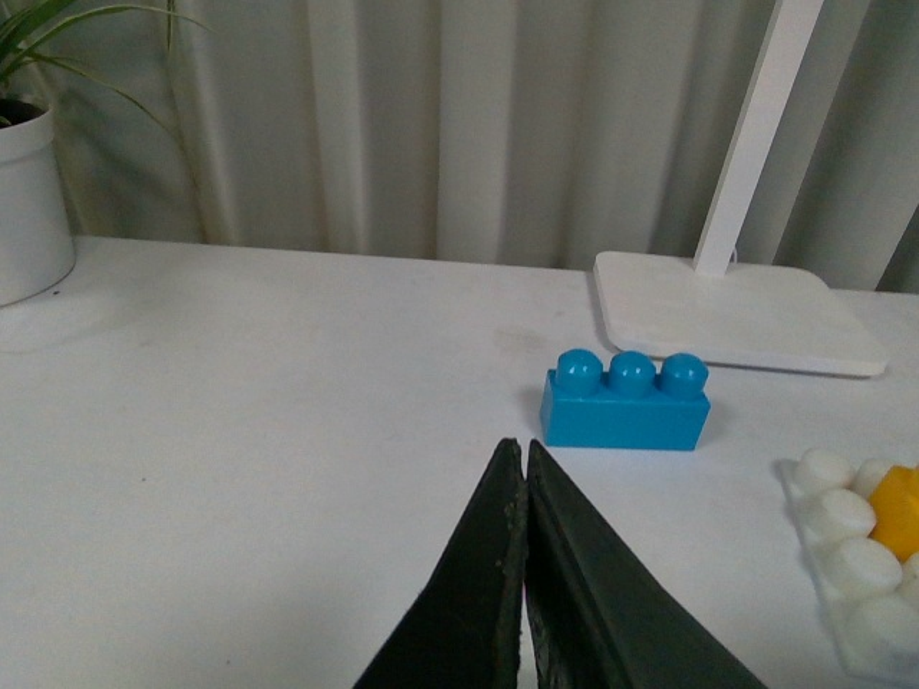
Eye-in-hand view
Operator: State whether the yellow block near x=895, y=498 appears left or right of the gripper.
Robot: right
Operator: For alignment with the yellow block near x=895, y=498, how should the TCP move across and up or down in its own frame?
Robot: right 21.0 cm / down 14.0 cm
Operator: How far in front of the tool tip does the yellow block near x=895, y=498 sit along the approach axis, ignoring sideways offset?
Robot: approx. 13.2 cm
